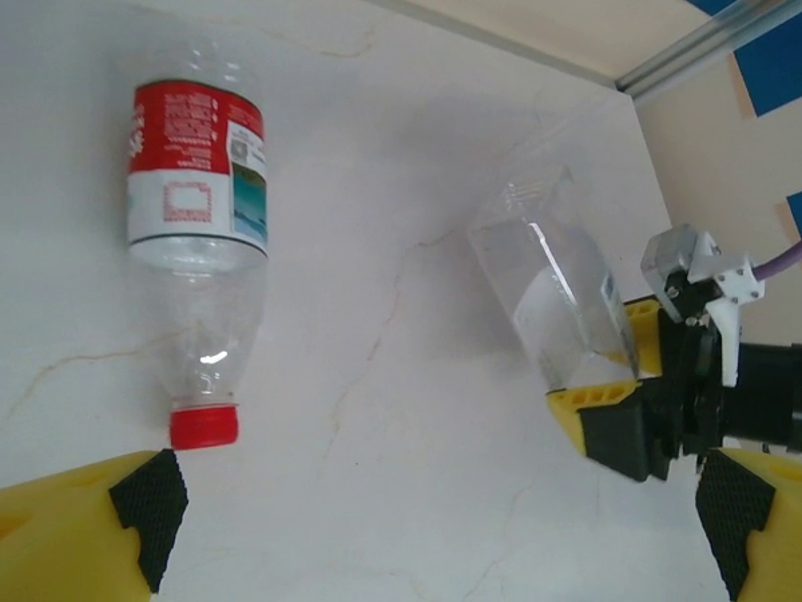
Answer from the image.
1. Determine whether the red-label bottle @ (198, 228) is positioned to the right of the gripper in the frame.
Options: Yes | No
No
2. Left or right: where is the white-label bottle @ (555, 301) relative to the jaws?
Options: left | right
right
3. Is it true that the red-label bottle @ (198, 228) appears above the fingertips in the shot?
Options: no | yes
yes
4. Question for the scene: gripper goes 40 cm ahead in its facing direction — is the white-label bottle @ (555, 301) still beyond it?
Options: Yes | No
No
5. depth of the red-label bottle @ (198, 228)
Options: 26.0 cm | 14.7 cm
26.0 cm
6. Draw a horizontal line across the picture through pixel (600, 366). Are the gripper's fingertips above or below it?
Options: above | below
below
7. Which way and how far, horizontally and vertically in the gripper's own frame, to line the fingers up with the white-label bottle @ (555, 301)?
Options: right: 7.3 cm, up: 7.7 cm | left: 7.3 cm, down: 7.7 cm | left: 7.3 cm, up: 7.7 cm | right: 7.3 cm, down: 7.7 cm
right: 7.3 cm, down: 7.7 cm
